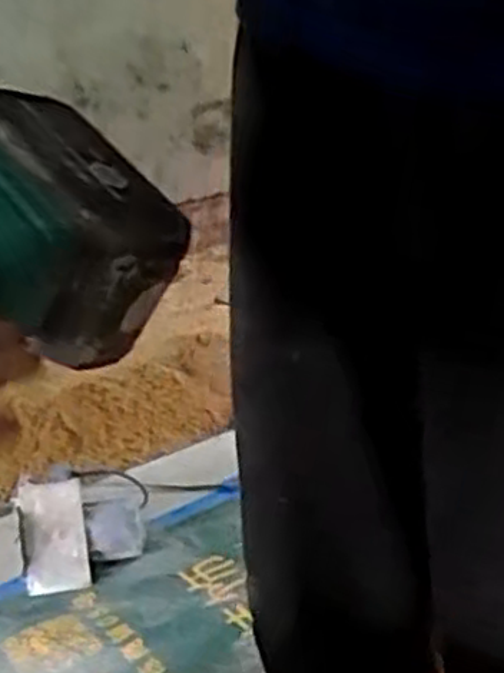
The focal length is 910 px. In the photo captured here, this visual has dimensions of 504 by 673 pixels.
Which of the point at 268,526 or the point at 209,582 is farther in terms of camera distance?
the point at 209,582

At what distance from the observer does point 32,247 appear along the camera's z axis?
385 mm

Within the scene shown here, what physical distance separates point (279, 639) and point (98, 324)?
24.3cm

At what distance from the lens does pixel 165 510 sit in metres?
1.58

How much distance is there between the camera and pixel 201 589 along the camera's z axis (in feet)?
4.46

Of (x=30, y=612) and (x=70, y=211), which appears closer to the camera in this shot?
(x=70, y=211)

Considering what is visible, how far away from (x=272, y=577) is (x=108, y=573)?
932 mm

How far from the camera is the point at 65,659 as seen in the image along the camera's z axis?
124.6 cm

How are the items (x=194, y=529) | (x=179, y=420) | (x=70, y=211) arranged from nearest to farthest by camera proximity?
(x=70, y=211), (x=194, y=529), (x=179, y=420)

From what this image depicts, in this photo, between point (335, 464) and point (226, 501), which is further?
point (226, 501)

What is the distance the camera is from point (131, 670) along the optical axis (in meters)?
1.20

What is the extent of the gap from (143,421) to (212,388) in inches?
6.86

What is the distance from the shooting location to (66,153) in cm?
42.4

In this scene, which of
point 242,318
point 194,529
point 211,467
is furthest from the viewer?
point 211,467

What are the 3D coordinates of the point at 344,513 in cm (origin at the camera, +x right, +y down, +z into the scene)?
(5.4, 10.3, 52.5)

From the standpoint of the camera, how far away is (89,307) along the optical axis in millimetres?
411

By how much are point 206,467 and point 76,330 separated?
143.0 centimetres

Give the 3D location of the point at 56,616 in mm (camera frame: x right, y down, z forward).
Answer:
(-290, 414, 1333)

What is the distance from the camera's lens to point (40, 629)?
4.305 feet

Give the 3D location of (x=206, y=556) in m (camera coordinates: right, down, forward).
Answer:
(-0.073, 0.352, 1.440)

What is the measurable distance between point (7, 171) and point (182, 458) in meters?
1.52

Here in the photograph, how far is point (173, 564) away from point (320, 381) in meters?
0.97

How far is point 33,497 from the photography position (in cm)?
145.8
